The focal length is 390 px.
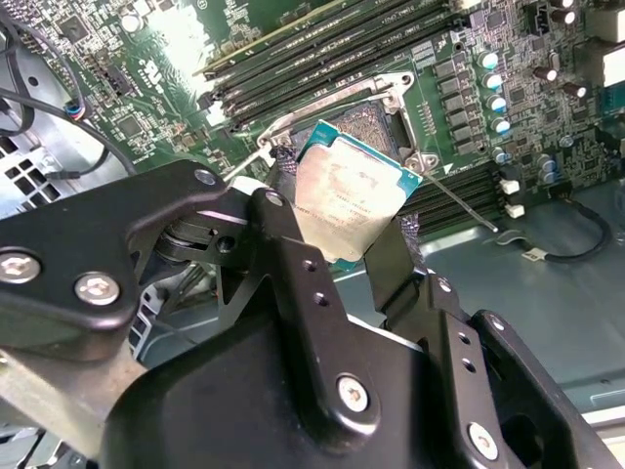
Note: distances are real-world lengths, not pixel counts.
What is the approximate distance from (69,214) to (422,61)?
20.4 cm

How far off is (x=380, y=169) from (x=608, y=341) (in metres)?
0.145

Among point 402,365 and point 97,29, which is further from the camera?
point 97,29

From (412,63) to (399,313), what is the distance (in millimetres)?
158

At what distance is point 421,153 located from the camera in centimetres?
24.9

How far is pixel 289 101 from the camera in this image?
0.232m

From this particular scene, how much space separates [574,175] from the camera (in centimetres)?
25.5

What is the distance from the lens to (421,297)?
0.116m

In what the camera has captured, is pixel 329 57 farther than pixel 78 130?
No

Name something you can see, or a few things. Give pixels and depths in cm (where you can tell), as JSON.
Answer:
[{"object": "cpu", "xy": [352, 200], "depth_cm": 14.1}, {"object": "thin metal locking lever", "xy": [459, 200]}]

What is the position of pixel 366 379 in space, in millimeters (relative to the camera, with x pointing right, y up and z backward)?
(10, -26, -67)

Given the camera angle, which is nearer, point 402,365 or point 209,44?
point 402,365

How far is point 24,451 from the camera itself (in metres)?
0.239

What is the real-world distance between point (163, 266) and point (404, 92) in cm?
18.2

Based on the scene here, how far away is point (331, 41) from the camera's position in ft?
0.695

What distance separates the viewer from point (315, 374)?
6.3cm

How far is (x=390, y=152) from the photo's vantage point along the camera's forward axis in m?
0.248

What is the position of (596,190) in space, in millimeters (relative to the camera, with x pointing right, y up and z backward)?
(191, 28, -256)
